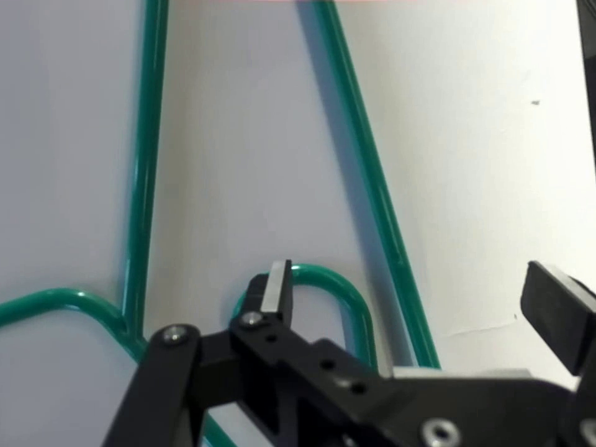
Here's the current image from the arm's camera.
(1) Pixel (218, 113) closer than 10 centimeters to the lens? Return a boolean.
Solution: False
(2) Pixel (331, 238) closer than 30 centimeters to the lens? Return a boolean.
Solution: True
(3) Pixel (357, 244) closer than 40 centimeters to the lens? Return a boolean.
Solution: True
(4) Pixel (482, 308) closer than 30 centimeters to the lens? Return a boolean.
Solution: True
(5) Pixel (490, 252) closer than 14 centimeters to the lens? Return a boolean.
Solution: False
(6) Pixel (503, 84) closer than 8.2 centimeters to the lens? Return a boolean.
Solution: False
